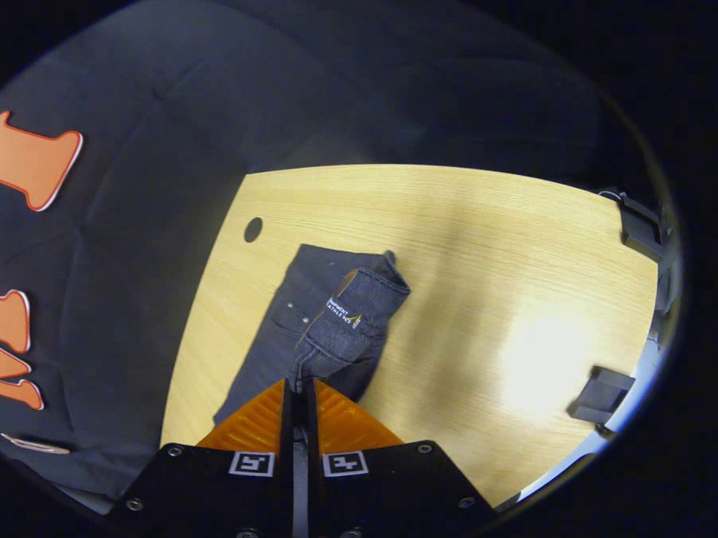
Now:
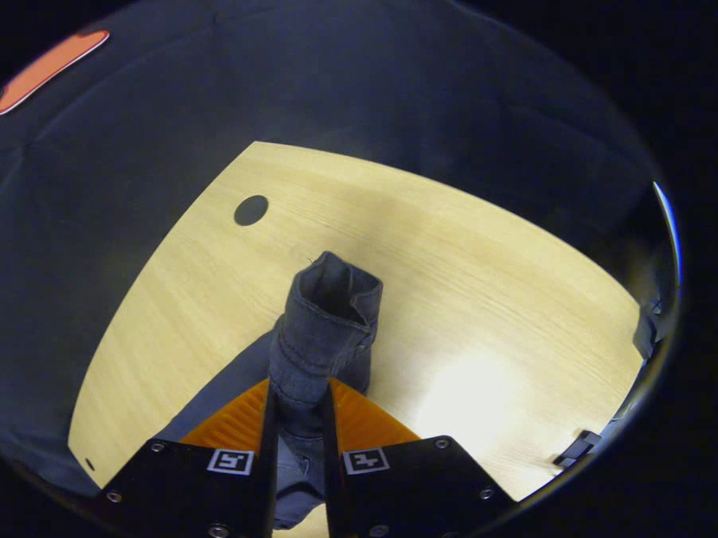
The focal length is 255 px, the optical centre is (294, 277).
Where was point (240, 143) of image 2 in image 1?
[237, 180]
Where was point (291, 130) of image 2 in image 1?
[270, 157]
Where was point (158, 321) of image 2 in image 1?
[213, 324]
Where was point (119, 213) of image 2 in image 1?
[165, 257]
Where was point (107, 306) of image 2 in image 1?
[176, 326]
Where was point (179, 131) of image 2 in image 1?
[184, 189]
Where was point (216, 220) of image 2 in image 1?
[233, 244]
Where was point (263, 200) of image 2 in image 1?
[259, 220]
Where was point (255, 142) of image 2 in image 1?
[246, 176]
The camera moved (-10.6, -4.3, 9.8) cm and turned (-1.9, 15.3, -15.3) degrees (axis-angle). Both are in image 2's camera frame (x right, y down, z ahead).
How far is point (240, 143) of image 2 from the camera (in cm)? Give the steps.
Match in image 1: (237, 180)
Lens distortion: too large to triangulate
Estimated depth ≈ 40.1 cm
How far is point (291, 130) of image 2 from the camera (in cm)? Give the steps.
Match in image 1: (270, 157)
Lens distortion: too large to triangulate
Estimated depth ≈ 43.7 cm
